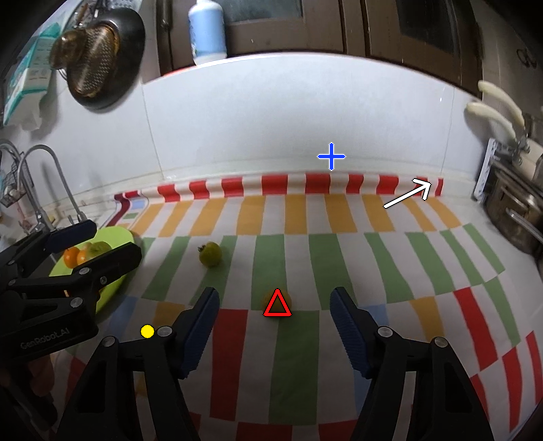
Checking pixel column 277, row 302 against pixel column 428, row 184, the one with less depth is pixel column 277, row 302.
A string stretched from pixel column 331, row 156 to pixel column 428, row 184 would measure two hundred thirteen millimetres.
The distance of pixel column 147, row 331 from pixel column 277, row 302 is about one hundred forty-three millimetres.
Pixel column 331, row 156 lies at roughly three hundred forty-one millimetres from the camera.
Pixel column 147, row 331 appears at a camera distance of one hundred seventy-four millimetres.
